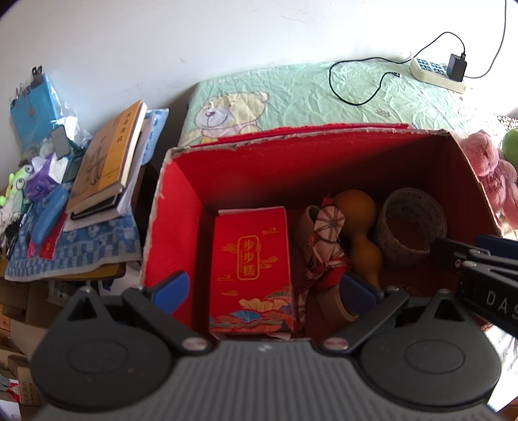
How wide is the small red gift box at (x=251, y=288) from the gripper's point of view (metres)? 0.080 m
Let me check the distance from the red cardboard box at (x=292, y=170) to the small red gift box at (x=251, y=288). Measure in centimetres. 12.5 cm
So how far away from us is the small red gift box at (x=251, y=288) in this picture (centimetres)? 22.1 cm
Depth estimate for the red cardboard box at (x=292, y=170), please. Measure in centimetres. 24.4 cm
